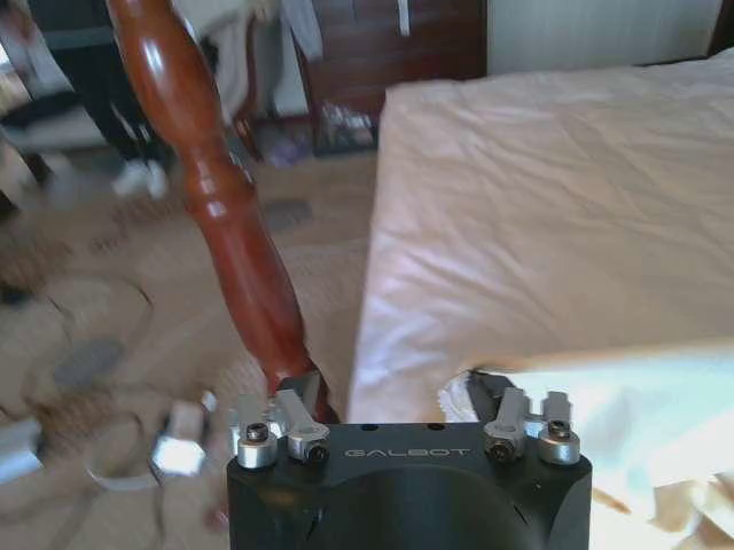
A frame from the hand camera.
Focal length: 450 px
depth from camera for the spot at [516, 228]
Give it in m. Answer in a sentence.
The spot at [516, 228] appears at a camera distance of 0.74 metres.
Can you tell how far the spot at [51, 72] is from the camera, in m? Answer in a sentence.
In this image, the depth of the spot at [51, 72] is roughly 3.02 metres.
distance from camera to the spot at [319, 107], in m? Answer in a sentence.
Along the camera's viewing axis, the spot at [319, 107] is 2.93 metres out.
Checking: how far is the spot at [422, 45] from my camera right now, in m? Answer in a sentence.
The photo places the spot at [422, 45] at a depth of 2.70 metres.
